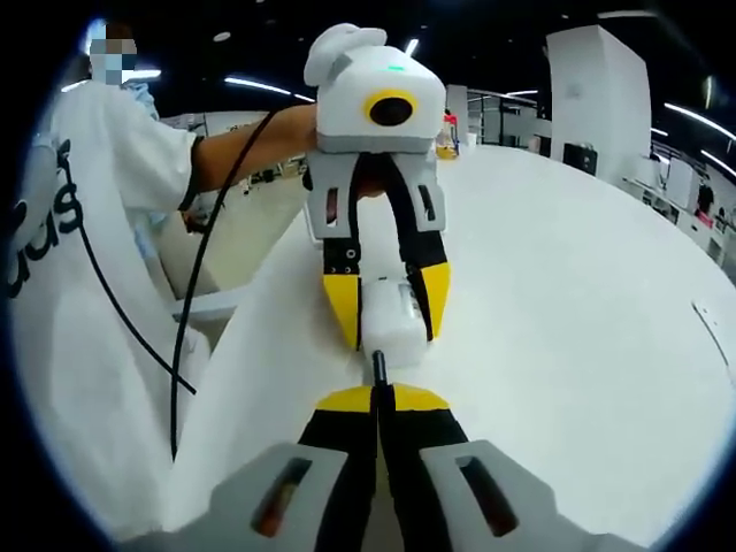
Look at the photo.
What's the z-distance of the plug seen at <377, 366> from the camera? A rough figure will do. It's 13 cm away.
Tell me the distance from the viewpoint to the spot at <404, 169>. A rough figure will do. About 15 cm.
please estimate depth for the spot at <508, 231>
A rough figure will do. Roughly 29 cm from the viewpoint.
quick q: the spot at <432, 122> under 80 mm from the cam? Nope.
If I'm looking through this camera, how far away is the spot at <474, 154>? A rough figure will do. 94 cm.
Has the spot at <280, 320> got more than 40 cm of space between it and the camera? Nope.
